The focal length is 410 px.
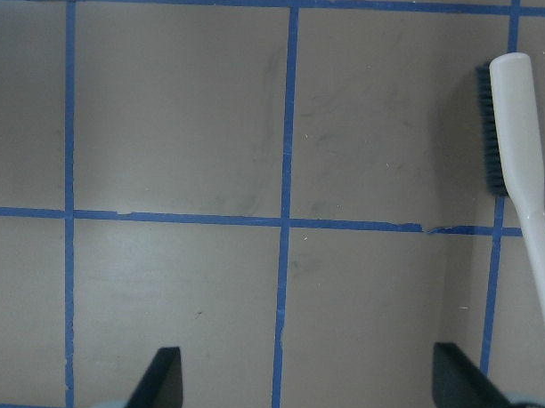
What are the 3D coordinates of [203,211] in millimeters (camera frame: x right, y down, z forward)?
(-77, 8, 464)

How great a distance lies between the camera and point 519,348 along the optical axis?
0.470 m

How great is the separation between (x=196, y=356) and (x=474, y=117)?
41.1 cm

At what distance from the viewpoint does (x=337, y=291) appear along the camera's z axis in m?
0.469

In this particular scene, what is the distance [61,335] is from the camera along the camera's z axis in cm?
48.1

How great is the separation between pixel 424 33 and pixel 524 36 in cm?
10.7

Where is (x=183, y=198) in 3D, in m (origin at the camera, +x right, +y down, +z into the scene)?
(-0.099, -0.006, 0.463)

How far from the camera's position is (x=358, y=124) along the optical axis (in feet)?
1.481

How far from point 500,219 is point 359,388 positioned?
0.251 meters

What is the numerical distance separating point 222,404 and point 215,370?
0.043 meters

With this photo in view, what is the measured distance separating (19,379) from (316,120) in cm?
46.1

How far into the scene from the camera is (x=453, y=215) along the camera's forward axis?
0.458 m

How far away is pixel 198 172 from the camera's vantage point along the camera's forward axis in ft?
1.509

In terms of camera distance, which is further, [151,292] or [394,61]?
[151,292]

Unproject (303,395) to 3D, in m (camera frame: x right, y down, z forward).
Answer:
(0.036, 0.224, 0.481)

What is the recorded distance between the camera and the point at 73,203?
0.466 metres

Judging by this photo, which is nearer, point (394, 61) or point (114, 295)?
point (394, 61)

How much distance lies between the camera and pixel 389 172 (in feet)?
1.495

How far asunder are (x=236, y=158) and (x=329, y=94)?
123 mm

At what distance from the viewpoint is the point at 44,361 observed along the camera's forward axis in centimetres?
48.4

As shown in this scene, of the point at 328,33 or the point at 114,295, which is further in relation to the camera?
the point at 114,295
